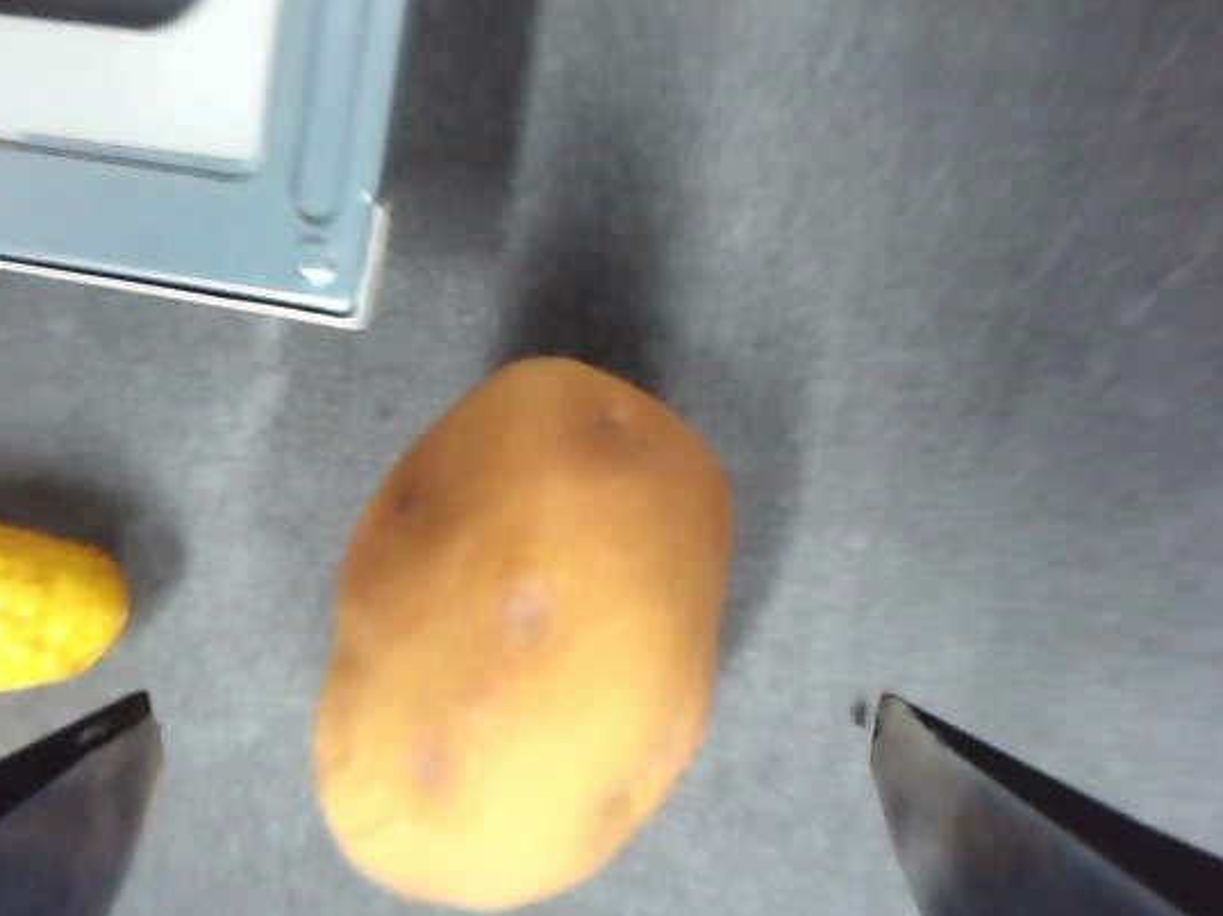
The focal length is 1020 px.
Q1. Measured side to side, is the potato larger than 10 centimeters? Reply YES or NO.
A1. NO

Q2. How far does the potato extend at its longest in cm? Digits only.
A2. 9.1

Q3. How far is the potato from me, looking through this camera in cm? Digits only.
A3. 15.5

